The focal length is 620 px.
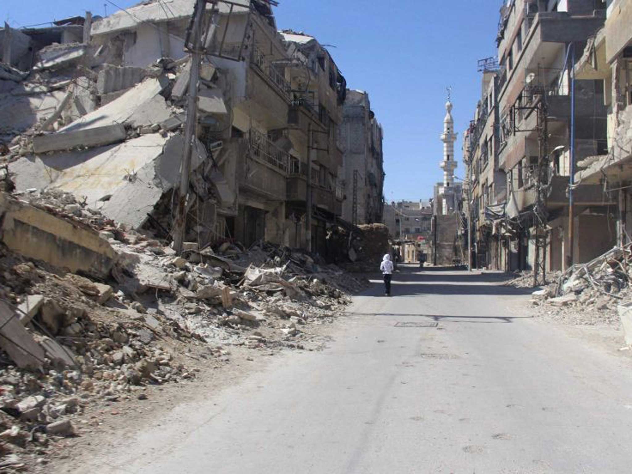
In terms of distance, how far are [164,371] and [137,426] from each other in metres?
2.00

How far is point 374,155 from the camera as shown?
71750 millimetres

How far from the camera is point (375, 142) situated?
7400cm

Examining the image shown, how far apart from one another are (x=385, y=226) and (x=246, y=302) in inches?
1354

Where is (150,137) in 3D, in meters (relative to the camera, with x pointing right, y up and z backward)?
(-5.20, 3.13, -19.38)

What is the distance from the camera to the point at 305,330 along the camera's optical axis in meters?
13.3

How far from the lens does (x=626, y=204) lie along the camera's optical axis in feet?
77.7

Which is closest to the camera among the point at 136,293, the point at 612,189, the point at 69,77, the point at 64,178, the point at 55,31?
the point at 136,293

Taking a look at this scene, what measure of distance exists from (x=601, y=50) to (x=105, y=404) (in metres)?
24.2

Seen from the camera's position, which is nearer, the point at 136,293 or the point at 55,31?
the point at 136,293

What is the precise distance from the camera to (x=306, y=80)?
3434 centimetres

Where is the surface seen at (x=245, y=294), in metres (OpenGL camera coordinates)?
(-1.68, -1.38, -14.80)

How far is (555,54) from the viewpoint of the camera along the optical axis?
32906mm

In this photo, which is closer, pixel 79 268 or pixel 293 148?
pixel 79 268

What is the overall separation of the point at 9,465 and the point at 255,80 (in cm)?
2016

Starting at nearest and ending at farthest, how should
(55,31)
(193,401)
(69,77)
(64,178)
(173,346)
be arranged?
(193,401) → (173,346) → (64,178) → (69,77) → (55,31)

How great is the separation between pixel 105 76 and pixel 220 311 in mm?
15431

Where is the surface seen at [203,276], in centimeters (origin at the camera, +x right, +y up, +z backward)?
(-255, -89, -1396)

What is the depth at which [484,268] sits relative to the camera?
66.1 meters

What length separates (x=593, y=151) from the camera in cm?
2886

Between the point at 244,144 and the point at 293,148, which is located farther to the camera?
the point at 293,148

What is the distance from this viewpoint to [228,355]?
9.65m

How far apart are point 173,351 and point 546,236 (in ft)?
71.7
